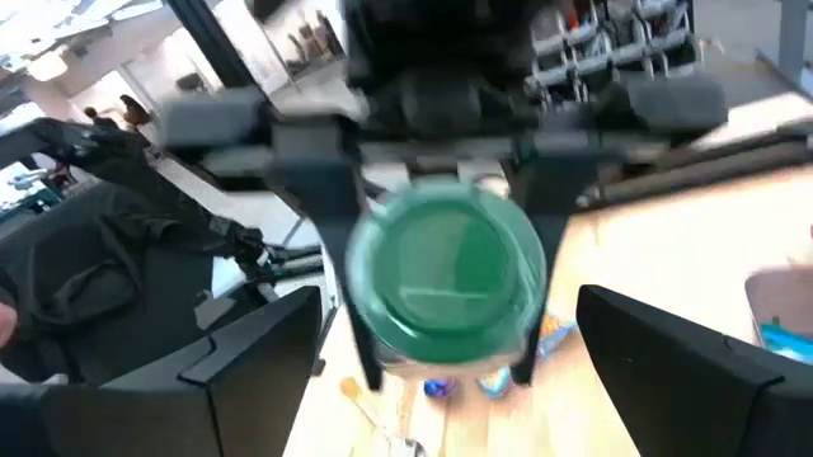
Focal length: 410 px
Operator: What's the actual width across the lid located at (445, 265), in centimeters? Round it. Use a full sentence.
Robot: The width of the lid located at (445, 265) is 5 centimeters.
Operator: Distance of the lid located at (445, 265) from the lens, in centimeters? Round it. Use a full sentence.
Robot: Seen from the camera, the lid located at (445, 265) lies at a depth of 10 centimeters.
